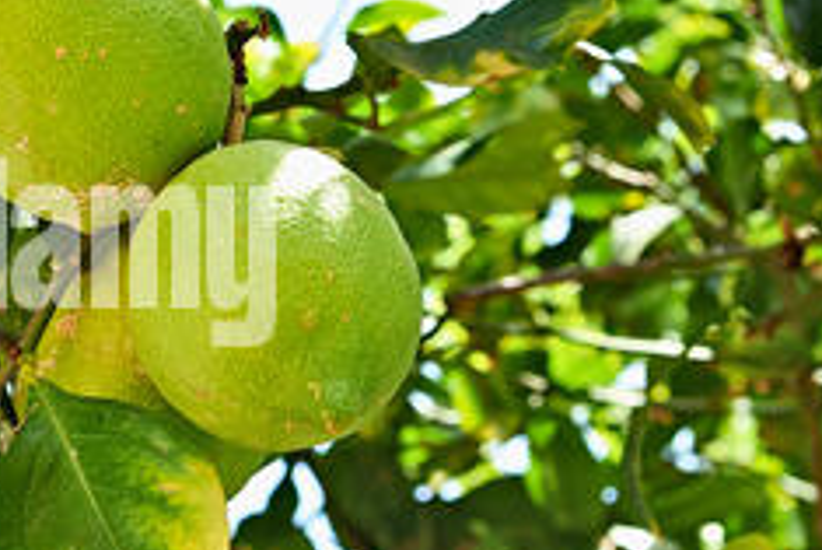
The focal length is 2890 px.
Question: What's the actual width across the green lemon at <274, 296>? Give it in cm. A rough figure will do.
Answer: 6

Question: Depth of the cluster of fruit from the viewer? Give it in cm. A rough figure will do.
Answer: 61

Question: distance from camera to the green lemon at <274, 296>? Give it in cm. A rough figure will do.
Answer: 60

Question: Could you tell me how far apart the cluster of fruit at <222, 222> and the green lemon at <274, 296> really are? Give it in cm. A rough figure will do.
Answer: 2

